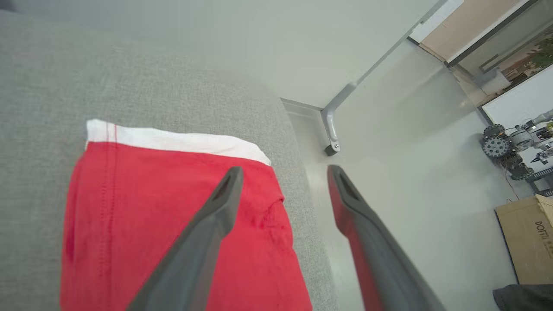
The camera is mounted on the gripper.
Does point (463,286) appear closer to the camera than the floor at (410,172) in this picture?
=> yep
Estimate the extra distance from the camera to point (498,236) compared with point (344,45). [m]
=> Just about 0.770 meters.
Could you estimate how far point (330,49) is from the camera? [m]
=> The camera is 0.677 meters from point (330,49).
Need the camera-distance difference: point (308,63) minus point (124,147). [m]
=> 0.540 meters behind.
